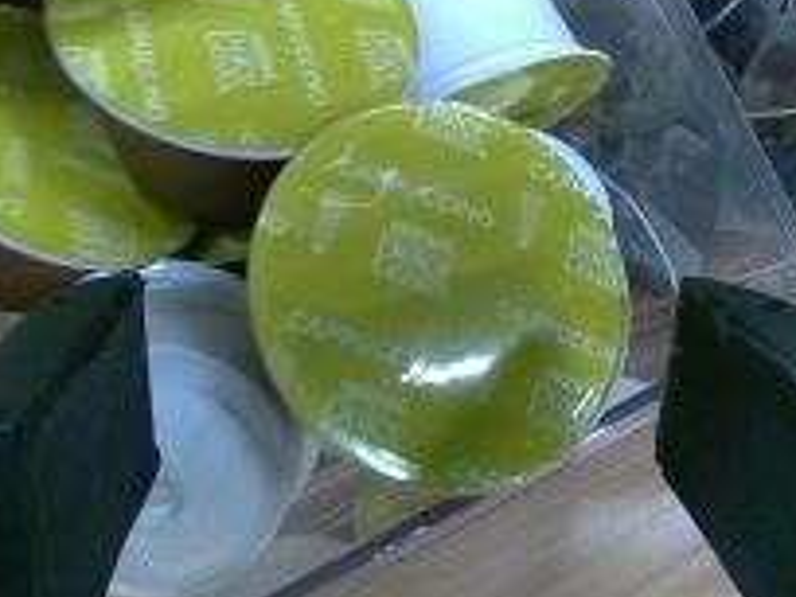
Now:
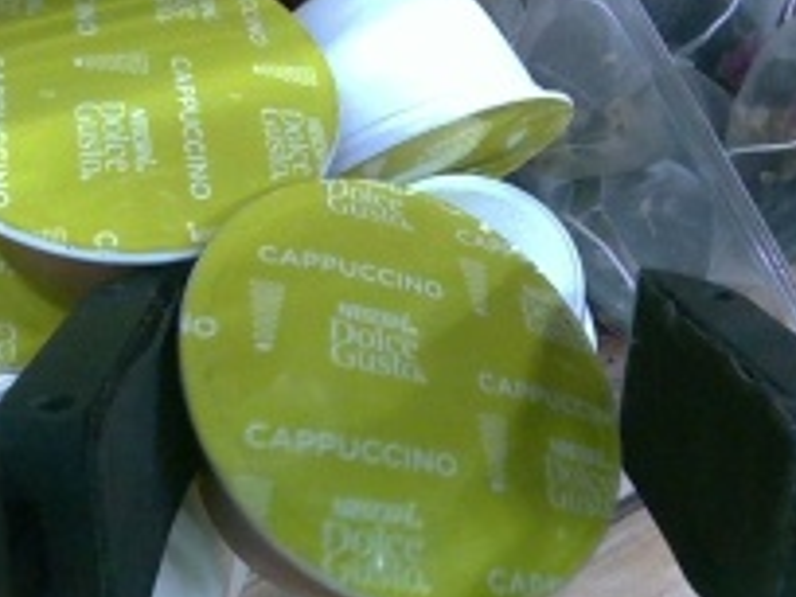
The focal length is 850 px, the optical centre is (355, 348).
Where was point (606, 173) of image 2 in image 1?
[630, 134]
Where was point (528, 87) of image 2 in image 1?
[573, 47]
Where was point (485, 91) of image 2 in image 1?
[536, 48]
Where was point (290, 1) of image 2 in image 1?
out of view
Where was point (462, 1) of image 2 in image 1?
out of view
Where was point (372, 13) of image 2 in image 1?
out of view
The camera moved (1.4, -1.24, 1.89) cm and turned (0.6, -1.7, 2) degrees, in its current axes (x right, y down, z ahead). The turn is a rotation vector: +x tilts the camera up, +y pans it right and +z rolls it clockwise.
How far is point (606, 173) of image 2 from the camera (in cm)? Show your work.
In image 1: (630, 134)
Lens distortion: small
Without the rotation = (630, 134) rotated by (-0.6, 1.7, -2) degrees = (650, 131)
Parallax in x = 650 - 606 = 44 px
Pixels from centre = 650 - 355 = 295 px
Depth = (focal length × move right - pixels from centre × move ahead) / parallax = (850 × 1.4 - 295 × 1.89) / 44 = (1190 - 557.55) / 44 = 632.45 / 44 = 14.4 cm
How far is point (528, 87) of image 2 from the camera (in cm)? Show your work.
In image 1: (573, 47)
Lens distortion: small
Without the rotation = (573, 47) rotated by (-0.6, 1.7, -2) degrees = (589, 47)
Parallax in x = 589 - 528 = 61 px
Pixels from centre = 589 - 355 = 234 px
Depth = (focal length × move right - pixels from centre × move ahead) / parallax = (850 × 1.4 - 234 × 1.89) / 61 = (1190 - 442.26) / 61 = 747.74 / 61 = 12.3 cm
